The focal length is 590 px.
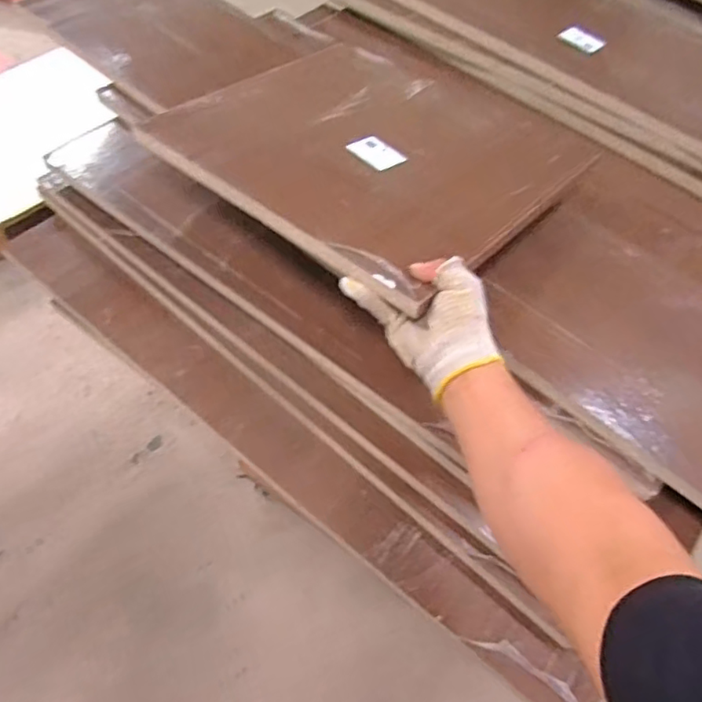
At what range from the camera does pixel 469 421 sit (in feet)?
1.576

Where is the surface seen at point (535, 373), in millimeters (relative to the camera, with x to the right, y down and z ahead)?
(187, 23, 604)

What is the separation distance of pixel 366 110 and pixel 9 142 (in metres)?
1.295

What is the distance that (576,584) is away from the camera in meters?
0.360

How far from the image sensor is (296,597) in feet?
3.815

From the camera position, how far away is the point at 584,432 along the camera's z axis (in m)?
0.578

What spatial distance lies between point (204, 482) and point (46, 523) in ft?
1.062

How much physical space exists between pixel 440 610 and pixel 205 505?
32.23 inches

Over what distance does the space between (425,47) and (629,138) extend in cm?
34.0

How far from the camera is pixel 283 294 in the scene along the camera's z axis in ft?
2.134

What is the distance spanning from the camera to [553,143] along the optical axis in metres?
0.705

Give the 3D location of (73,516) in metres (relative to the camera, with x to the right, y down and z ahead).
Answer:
(-0.582, 0.346, 1.246)

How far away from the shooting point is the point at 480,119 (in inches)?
29.04

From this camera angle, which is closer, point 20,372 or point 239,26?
point 239,26

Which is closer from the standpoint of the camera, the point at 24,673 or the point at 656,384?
the point at 656,384

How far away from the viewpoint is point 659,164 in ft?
2.633

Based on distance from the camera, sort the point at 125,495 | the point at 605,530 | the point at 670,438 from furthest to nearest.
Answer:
1. the point at 125,495
2. the point at 670,438
3. the point at 605,530

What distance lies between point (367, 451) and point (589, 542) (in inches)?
11.50

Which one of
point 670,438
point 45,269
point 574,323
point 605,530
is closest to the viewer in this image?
point 605,530

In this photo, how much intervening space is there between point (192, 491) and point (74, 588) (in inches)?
11.25

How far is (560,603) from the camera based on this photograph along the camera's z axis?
366 mm

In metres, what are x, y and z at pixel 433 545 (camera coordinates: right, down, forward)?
(0.082, 0.194, 0.594)

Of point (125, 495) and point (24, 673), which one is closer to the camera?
point (24, 673)
